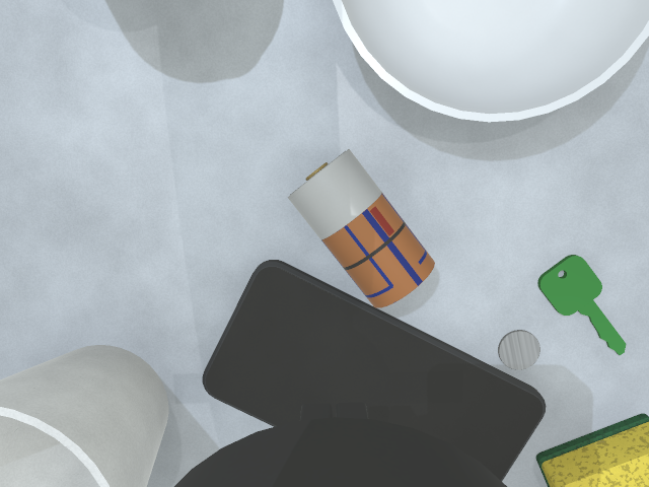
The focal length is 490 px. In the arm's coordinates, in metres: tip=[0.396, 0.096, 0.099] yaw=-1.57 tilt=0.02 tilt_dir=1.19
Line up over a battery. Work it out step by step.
Battery: at (362, 230)
Where the gripper would land: (334, 319)
Error right in the image ≈ 0.012 m
Error up in the image ≈ 0.044 m
Image right, in the arm's axes = (cos(yaw), sin(yaw)) = (cos(-1.57), sin(-1.57)) = (0.001, -1.000)
Image up, in the arm's axes = (-sin(yaw), cos(yaw)) = (1.000, 0.001)
Move = error right × image right + error up × image up = 0.012 × (0.001, -1.000) + 0.044 × (1.000, 0.001) = (0.044, -0.012) m
Goal = tip + move = (0.396, 0.096) + (0.044, -0.012) = (0.440, 0.084) m
Distance to move = √(0.044² + (-0.012)²) = 0.046 m
Already lined up (within 0.02 m)? 0.046 ≥ 0.02, so no
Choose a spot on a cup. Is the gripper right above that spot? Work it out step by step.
Cup: at (86, 417)
Where the gripper would land: (334, 319)
Error right in the image ≈ -0.087 m
Error up in the image ≈ -0.014 m
Image right, in the arm's axes = (cos(yaw), sin(yaw)) = (cos(-1.57), sin(-1.57)) = (0.001, -1.000)
Image up, in the arm's axes = (-sin(yaw), cos(yaw)) = (1.000, 0.001)
Move = error right × image right + error up × image up = -0.087 × (0.001, -1.000) + (-0.014) × (1.000, 0.001) = (-0.014, 0.087) m
Goal = tip + move = (0.396, 0.096) + (-0.014, 0.087) = (0.382, 0.183) m
Distance to move = √((-0.014)² + 0.087²) = 0.088 m
Lined up (within 0.02 m)? 0.088 ≥ 0.02, so no
